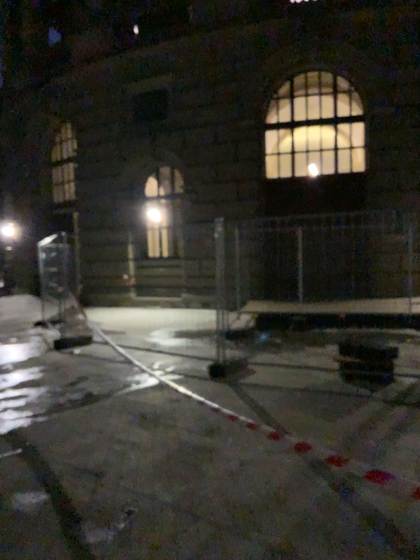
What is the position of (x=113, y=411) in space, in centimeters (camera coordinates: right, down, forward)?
(-90, 130, 445)

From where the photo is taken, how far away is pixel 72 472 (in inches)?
125

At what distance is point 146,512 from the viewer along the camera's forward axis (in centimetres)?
267

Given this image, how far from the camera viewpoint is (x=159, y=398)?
16.1ft

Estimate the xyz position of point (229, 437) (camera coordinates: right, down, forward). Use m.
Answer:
(0.17, 1.31, 3.78)

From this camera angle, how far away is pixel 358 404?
14.8 ft

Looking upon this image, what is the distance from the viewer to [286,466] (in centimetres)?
326

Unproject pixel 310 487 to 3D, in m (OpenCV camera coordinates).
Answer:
(0.63, 1.34, 2.94)

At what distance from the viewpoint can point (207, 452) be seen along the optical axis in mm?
3480

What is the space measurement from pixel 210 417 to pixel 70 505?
1.73m

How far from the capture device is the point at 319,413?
4340 mm

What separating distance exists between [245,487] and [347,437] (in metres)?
1.27

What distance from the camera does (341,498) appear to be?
9.22 feet

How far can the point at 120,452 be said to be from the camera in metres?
3.50
